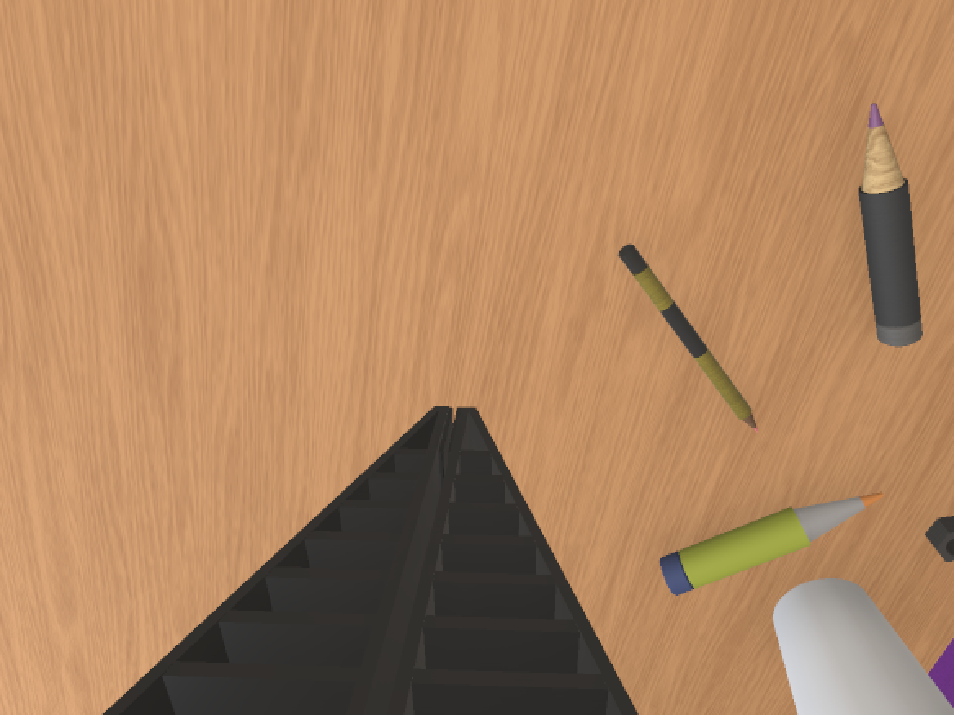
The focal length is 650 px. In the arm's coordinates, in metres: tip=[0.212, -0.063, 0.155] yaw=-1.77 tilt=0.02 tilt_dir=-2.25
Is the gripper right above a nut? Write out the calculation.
Nut: at (953, 537)
Going straight down, the gripper lands at: (481, 276)
Offset right in the picture ≈ 0.225 m
Offset up in the picture ≈ -0.128 m
Picture right, in the arm's axes = (cos(yaw), sin(yaw)) = (cos(-1.77), sin(-1.77)) = (-0.198, -0.980)
Picture up, in the arm's axes = (-sin(yaw), cos(yaw)) = (0.980, -0.198)
Move = offset right × picture right + offset up × picture up = 0.225 × (-0.198, -0.980) + (-0.128) × (0.980, -0.198) = (-0.170, -0.195) m
Target = tip + move = (0.212, -0.063) + (-0.170, -0.195) = (0.042, -0.258) m
Length of the move = √((-0.170)² + (-0.195)²) = 0.259 m
Lined up (within 0.02 m)? 0.259 ≥ 0.02, so no
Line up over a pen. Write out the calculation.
Pen: at (686, 333)
Going straight down, the gripper lands at: (481, 276)
Offset right in the picture ≈ 0.084 m
Offset up in the picture ≈ -0.022 m
Picture right, in the arm's axes = (cos(yaw), sin(yaw)) = (cos(-1.77), sin(-1.77)) = (-0.198, -0.980)
Picture up, in the arm's axes = (-sin(yaw), cos(yaw)) = (0.980, -0.198)
Move = offset right × picture right + offset up × picture up = 0.084 × (-0.198, -0.980) + (-0.022) × (0.980, -0.198) = (-0.038, -0.078) m
Target = tip + move = (0.212, -0.063) + (-0.038, -0.078) = (0.174, -0.141) m
Length of the move = √((-0.038)² + (-0.078)²) = 0.087 m
Lined up before moving (within 0.02 m)? 0.087 ≥ 0.02, so no
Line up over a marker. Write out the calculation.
Marker: at (889, 240)
Going straight down, the gripper lands at: (481, 276)
Offset right in the picture ≈ 0.152 m
Offset up in the picture ≈ 0.022 m
Picture right, in the arm's axes = (cos(yaw), sin(yaw)) = (cos(-1.77), sin(-1.77)) = (-0.198, -0.980)
Picture up, in the arm's axes = (-sin(yaw), cos(yaw)) = (0.980, -0.198)
Move = offset right × picture right + offset up × picture up = 0.152 × (-0.198, -0.980) + 0.022 × (0.980, -0.198) = (-0.009, -0.153) m
Target = tip + move = (0.212, -0.063) + (-0.009, -0.153) = (0.203, -0.216) m
Length of the move = √((-0.009)² + (-0.153)²) = 0.153 m
Lined up before moving (within 0.02 m)? 0.153 ≥ 0.02, so no
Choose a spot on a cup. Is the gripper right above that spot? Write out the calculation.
Cup: at (848, 655)
Going straight down, the gripper lands at: (481, 276)
Offset right in the picture ≈ 0.167 m
Offset up in the picture ≈ -0.164 m
Picture right, in the arm's axes = (cos(yaw), sin(yaw)) = (cos(-1.77), sin(-1.77)) = (-0.198, -0.980)
Picture up, in the arm's axes = (-sin(yaw), cos(yaw)) = (0.980, -0.198)
Move = offset right × picture right + offset up × picture up = 0.167 × (-0.198, -0.980) + (-0.164) × (0.980, -0.198) = (-0.194, -0.131) m
Target = tip + move = (0.212, -0.063) + (-0.194, -0.131) = (0.018, -0.194) m
Length of the move = √((-0.194)² + (-0.131)²) = 0.234 m
Lined up (within 0.02 m)? 0.234 ≥ 0.02, so no
